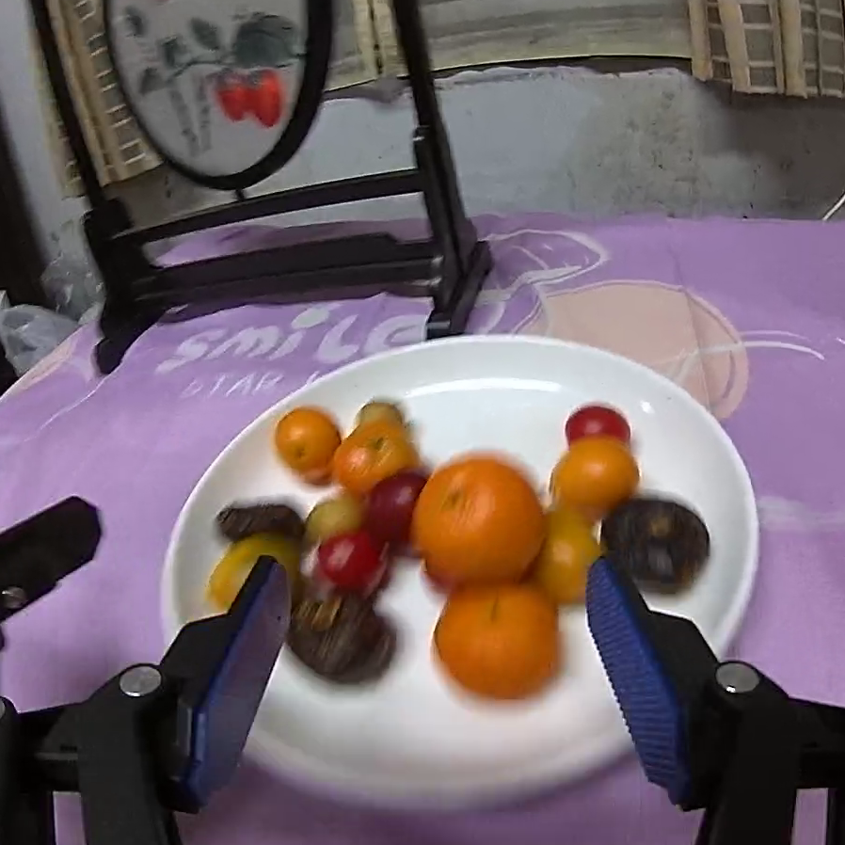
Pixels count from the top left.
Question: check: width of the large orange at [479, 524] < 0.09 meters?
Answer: yes

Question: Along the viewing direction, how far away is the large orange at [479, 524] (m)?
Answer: 0.180

